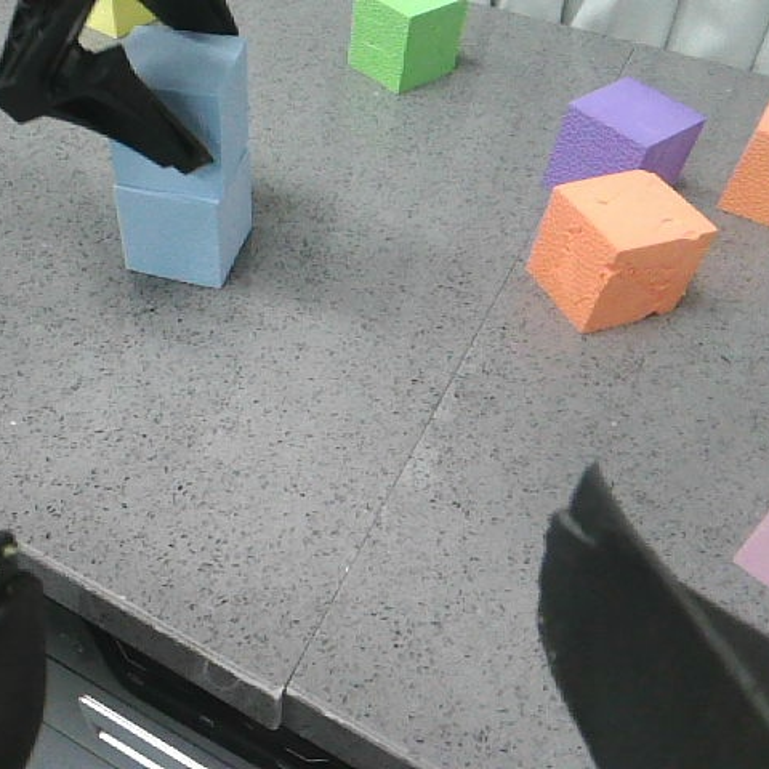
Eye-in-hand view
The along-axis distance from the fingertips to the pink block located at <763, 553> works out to 19.0 cm.
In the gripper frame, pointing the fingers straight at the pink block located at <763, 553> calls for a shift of 20.4 cm right and 12.1 cm down.
